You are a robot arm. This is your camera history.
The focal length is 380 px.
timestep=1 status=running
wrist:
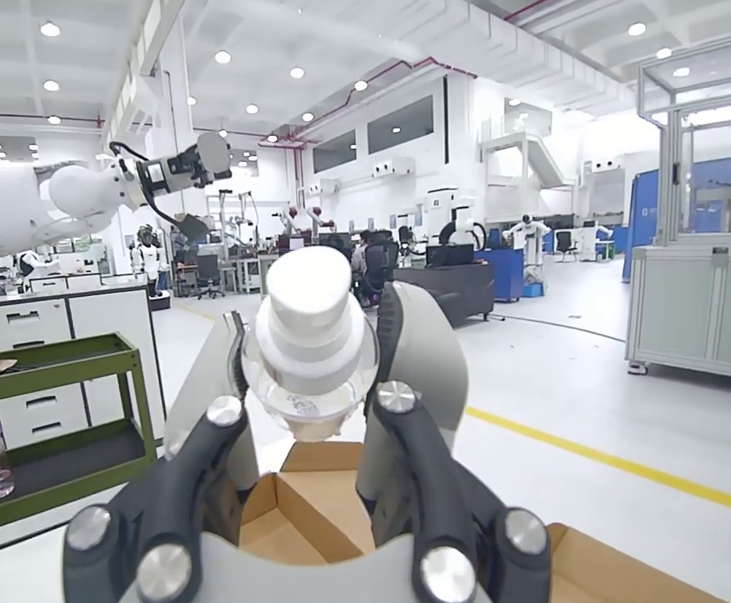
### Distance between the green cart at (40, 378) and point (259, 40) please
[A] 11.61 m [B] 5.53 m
[B]

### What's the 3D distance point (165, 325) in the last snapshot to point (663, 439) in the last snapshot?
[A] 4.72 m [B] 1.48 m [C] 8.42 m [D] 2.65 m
[A]

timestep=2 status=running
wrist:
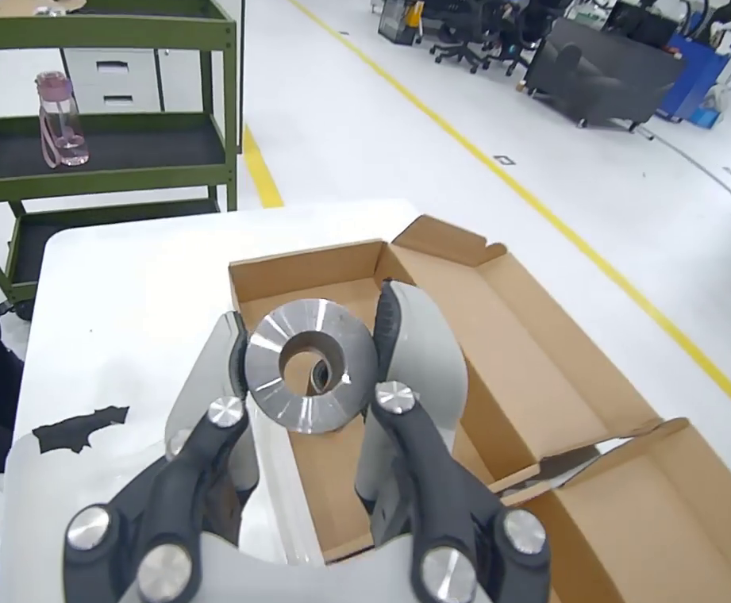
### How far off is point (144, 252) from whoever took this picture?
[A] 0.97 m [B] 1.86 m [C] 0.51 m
[C]

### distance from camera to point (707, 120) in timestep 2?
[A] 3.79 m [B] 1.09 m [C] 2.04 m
[A]

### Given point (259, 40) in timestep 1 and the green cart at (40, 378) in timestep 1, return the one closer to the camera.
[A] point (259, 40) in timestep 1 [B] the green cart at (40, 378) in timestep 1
[B]

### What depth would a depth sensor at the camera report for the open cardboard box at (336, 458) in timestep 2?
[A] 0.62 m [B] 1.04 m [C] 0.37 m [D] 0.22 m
[C]

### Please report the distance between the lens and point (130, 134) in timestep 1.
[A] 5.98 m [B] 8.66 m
[A]

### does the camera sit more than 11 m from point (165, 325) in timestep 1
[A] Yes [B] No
[B]

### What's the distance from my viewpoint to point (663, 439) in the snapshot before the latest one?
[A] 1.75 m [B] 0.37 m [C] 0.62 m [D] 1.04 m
[A]

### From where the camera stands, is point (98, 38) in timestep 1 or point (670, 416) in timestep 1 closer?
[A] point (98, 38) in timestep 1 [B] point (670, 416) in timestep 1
[B]

